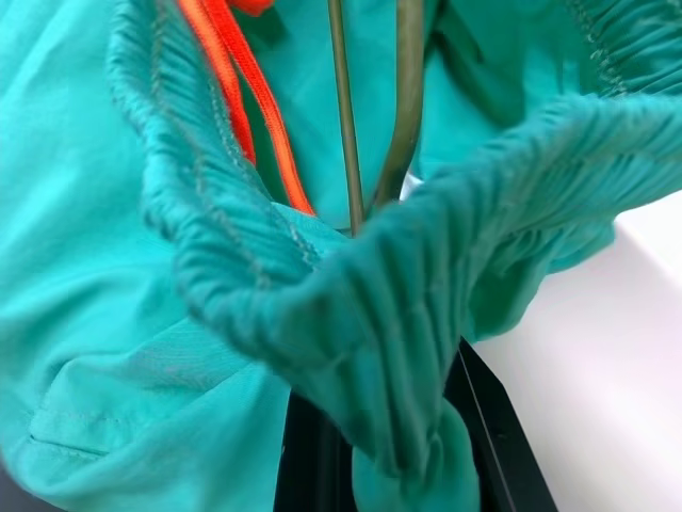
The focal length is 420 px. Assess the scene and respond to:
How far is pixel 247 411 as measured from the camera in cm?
9.5

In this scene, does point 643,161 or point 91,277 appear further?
point 91,277

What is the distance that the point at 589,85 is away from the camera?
0.09 m

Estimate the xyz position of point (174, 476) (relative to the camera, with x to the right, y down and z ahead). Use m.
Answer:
(-0.038, 0.050, 0.094)

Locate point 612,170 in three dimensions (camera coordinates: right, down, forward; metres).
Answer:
(0.042, -0.014, 0.064)

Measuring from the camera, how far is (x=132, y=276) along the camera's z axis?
10.5cm

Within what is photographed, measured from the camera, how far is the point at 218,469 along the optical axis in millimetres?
95

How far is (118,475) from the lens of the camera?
93 millimetres

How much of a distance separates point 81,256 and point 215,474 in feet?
0.21

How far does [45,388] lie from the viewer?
0.10 metres

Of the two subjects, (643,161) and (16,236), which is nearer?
(643,161)

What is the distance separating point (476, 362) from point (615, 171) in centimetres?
3.8

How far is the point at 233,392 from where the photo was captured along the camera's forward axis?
0.10 meters

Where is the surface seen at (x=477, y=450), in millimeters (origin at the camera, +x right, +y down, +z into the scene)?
(20, 28, 61)

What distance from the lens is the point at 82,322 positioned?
10.4 centimetres

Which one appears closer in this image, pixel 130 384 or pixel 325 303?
pixel 325 303

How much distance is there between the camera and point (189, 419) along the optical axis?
9.5 centimetres

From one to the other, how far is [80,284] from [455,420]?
95 mm

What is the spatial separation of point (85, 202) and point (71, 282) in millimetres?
21
